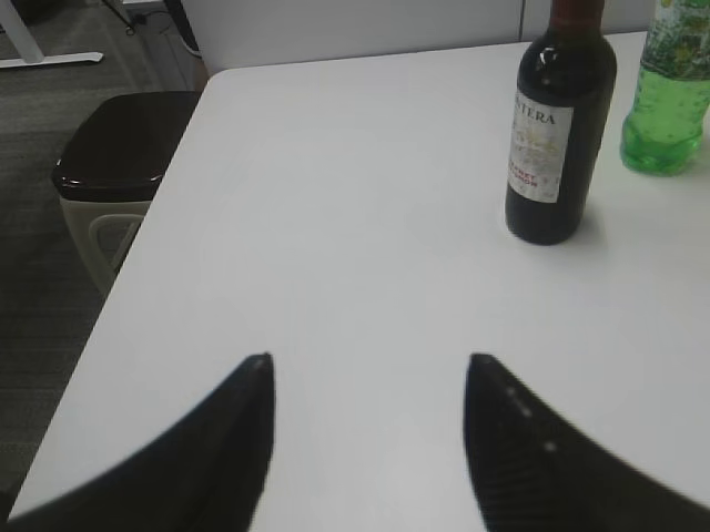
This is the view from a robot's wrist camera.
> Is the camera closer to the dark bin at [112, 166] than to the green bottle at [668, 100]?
no
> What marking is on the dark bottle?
A pale label with printed text
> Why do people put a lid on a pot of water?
A lid traps heat so the water boils faster.
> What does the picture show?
A white table with a dark wine bottle and a green bottle near its far right corner, a dark-topped stool or bin on the floor to the left, and two blurry black gripper fingers in front.
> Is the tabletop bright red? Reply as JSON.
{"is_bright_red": false, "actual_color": "white"}
